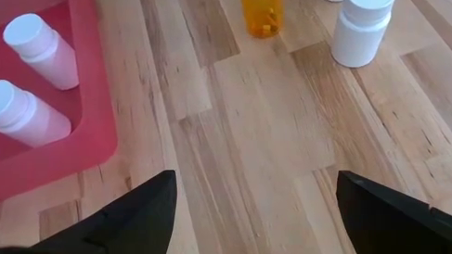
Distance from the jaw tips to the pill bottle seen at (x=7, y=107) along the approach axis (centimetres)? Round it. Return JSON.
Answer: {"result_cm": 12}
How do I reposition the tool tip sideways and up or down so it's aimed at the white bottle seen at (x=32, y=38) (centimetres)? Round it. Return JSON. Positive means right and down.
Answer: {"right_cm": -18, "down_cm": -4}
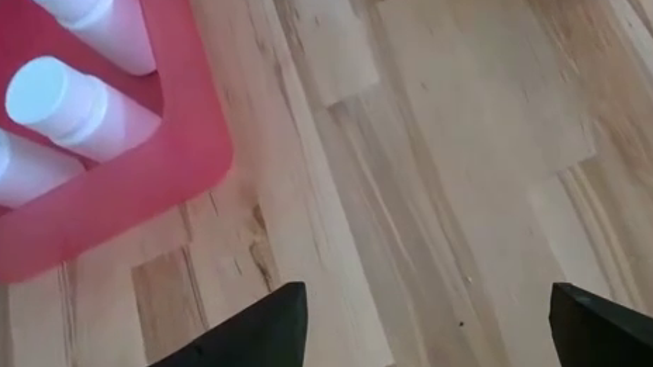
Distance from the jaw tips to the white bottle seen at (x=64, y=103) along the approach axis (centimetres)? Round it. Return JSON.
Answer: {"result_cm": 13}
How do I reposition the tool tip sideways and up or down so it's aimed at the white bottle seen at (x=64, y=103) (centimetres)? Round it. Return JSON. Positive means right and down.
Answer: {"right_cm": -17, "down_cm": -3}
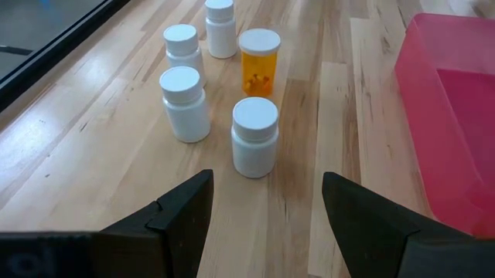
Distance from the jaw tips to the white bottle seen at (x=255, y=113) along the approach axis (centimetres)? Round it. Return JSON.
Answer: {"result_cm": 9}
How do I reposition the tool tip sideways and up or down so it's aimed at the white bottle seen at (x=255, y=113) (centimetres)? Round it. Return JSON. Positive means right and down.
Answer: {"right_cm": -1, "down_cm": -1}
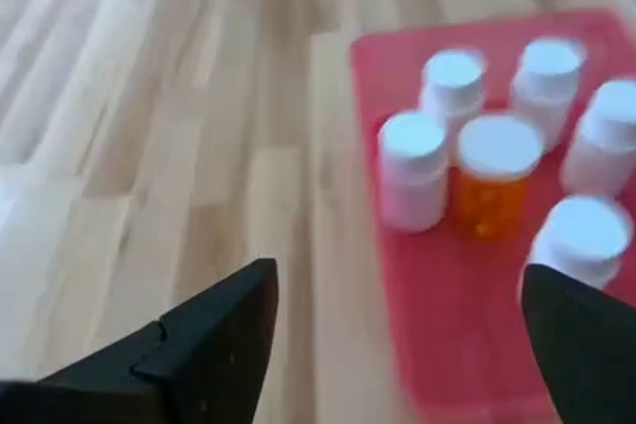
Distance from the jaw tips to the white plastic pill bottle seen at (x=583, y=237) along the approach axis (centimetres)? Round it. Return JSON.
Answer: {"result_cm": 11}
